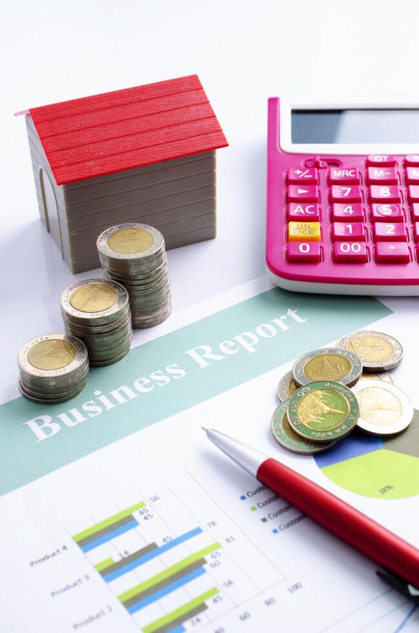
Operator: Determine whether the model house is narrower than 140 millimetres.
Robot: yes
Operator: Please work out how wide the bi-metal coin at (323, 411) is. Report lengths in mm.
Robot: 25 millimetres
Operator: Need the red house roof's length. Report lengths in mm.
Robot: 69 millimetres
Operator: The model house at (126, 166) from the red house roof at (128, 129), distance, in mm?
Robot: 19 millimetres
